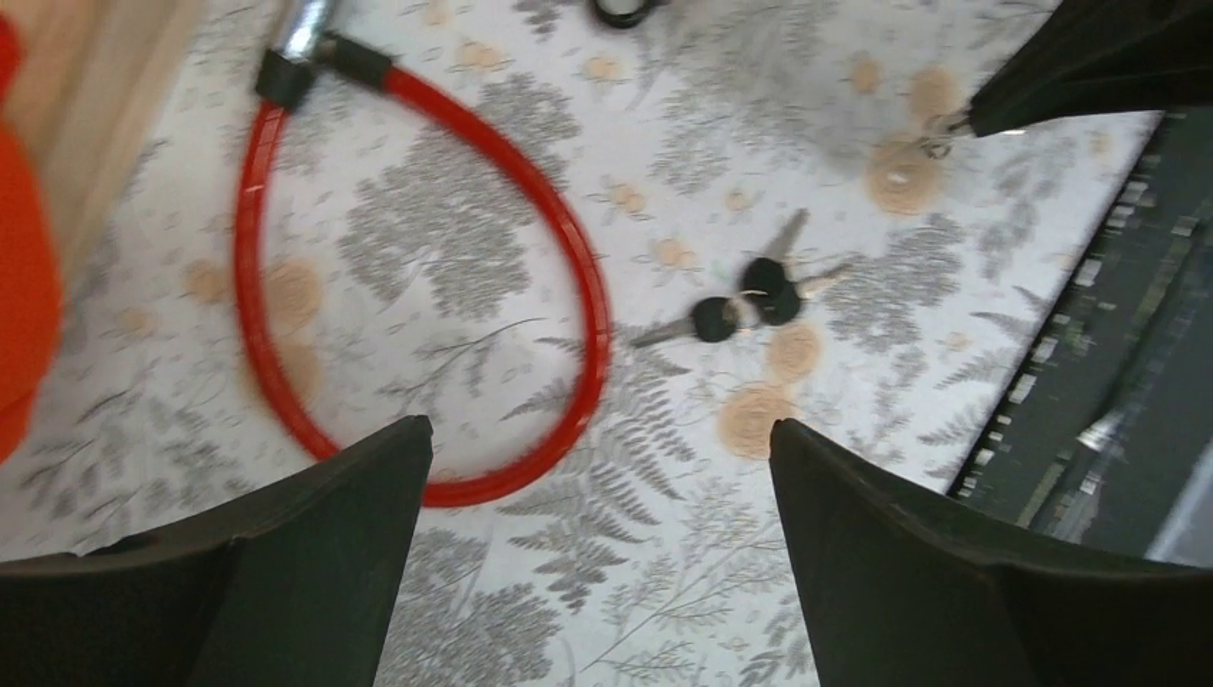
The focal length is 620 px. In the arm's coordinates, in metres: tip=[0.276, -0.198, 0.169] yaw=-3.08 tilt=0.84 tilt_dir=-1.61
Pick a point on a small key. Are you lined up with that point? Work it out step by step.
Small key: pixel (721, 315)
Going straight down, the gripper lands at: (570, 375)
Error right in the image ~ 0.075 m
Error up in the image ~ 0.029 m
Image right, in the arm's axes = (cos(yaw), sin(yaw)) = (cos(-3.08), sin(-3.08)) = (-0.998, -0.062)
Image up, in the arm's axes = (-sin(yaw), cos(yaw)) = (0.062, -0.998)
Move = error right * image right + error up * image up = 0.075 * (-0.998, -0.062) + 0.029 * (0.062, -0.998) = (-0.073, -0.034) m
Target = tip + move = (0.276, -0.198) + (-0.073, -0.034) = (0.203, -0.232) m
Distance to move = sqrt((-0.073)**2 + (-0.034)**2) = 0.081 m
Lined up (within 0.02 m)? 0.081 >= 0.02, so no
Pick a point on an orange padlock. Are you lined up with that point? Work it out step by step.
Orange padlock: pixel (32, 292)
Going straight down, the gripper lands at: (570, 375)
Error right in the image ~ -0.181 m
Error up in the image ~ 0.036 m
Image right, in the arm's axes = (cos(yaw), sin(yaw)) = (cos(-3.08), sin(-3.08)) = (-0.998, -0.062)
Image up, in the arm's axes = (-sin(yaw), cos(yaw)) = (0.062, -0.998)
Move = error right * image right + error up * image up = -0.181 * (-0.998, -0.062) + 0.036 * (0.062, -0.998) = (0.183, -0.025) m
Target = tip + move = (0.276, -0.198) + (0.183, -0.025) = (0.459, -0.223) m
Distance to move = sqrt(0.183**2 + (-0.025)**2) = 0.185 m
Lined up (within 0.02 m)? 0.185 >= 0.02, so no
